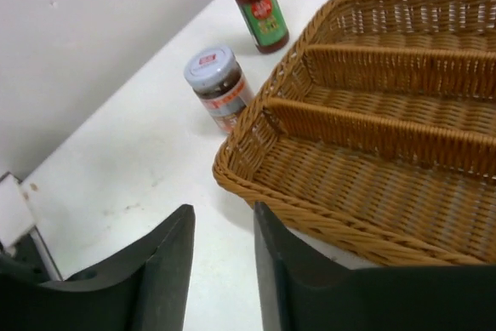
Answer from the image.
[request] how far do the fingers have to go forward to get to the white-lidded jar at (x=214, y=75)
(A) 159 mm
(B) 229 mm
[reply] B
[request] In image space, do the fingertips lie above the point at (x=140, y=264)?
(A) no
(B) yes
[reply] B
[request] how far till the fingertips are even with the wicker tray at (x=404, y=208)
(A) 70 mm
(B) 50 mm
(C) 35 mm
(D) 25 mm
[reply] A
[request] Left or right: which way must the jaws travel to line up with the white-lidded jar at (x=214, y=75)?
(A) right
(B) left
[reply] B
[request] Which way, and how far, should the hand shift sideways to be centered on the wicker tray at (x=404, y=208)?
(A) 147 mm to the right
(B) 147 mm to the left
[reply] A
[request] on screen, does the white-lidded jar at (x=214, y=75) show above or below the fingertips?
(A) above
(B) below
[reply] A
